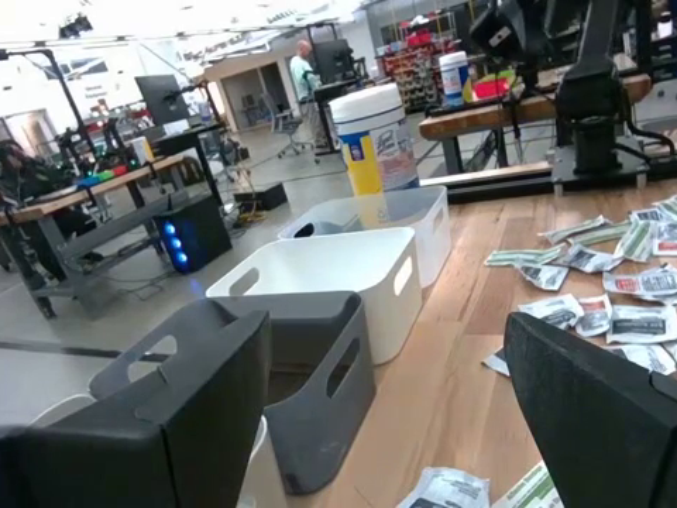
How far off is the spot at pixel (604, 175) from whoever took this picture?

~0.643 m

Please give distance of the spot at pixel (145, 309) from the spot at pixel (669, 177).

~3.068 m

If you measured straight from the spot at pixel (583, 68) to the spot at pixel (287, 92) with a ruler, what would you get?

~5.383 m

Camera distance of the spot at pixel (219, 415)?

~0.072 m

